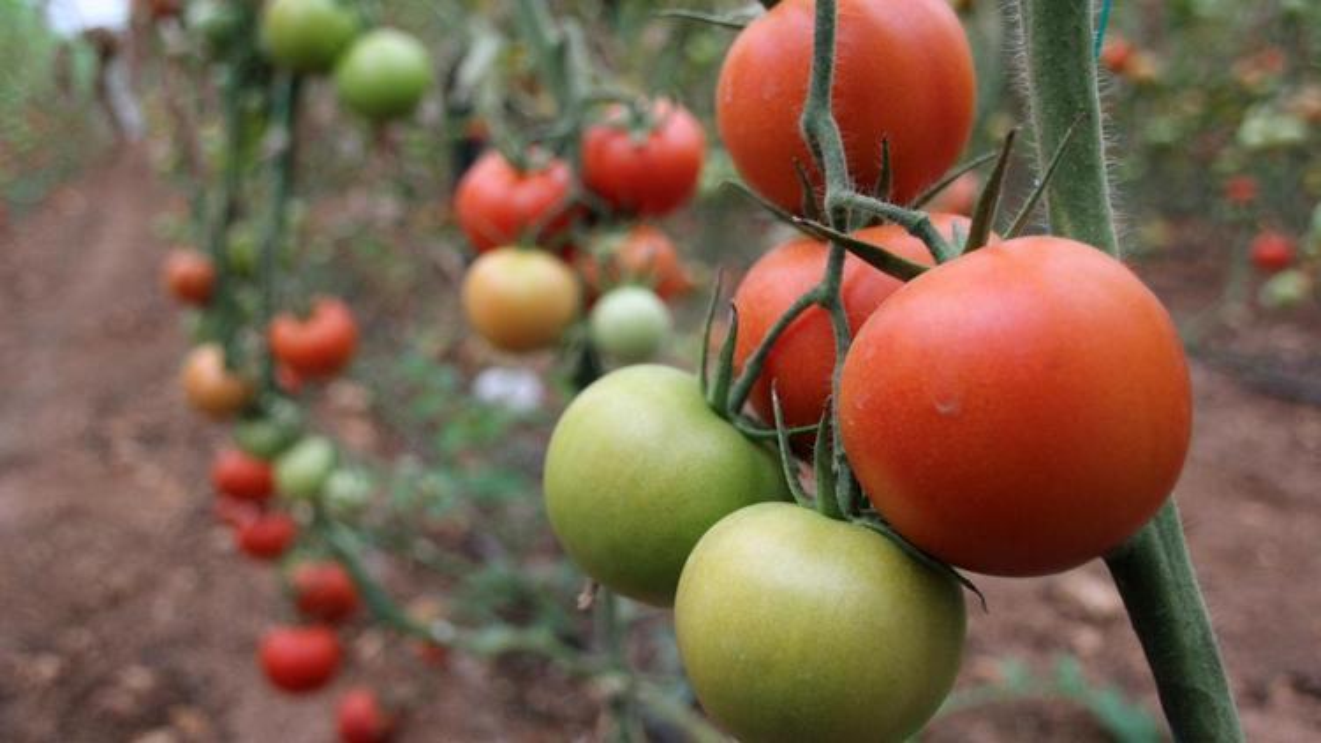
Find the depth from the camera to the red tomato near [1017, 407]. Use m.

0.268m

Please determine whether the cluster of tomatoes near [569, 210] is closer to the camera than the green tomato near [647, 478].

no

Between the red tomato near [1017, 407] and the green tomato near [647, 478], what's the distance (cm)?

10.3cm

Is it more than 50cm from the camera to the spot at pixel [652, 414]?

no

